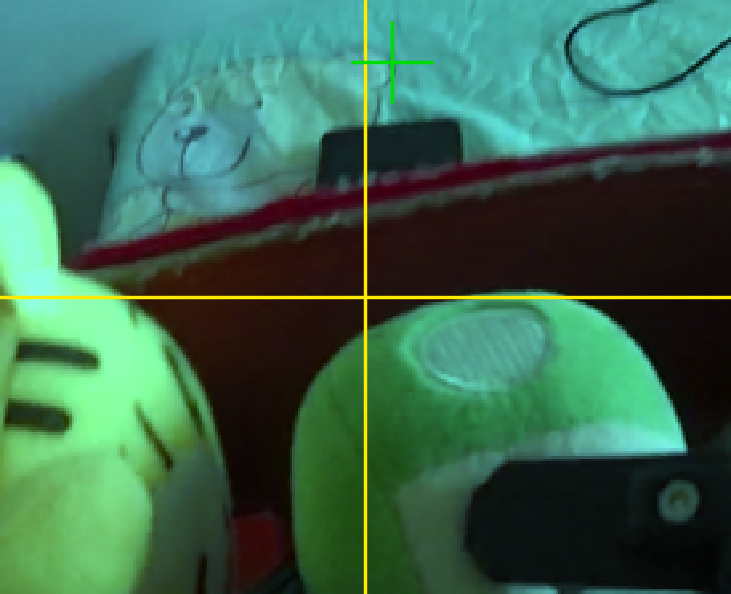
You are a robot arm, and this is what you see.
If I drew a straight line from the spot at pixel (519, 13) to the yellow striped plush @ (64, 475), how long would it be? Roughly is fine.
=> 455 mm
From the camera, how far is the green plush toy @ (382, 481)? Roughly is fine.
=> 120 mm
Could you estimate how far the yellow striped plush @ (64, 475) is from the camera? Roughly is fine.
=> 122 mm
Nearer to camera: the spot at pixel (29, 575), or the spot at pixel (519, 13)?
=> The spot at pixel (29, 575)
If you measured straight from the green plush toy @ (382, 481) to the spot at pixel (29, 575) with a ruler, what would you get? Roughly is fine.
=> 55 mm
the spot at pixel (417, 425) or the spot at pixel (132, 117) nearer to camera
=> The spot at pixel (417, 425)
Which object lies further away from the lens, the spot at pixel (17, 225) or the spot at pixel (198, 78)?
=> The spot at pixel (198, 78)
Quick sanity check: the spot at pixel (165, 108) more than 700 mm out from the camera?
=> No
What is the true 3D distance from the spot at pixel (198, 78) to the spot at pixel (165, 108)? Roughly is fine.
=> 32 mm
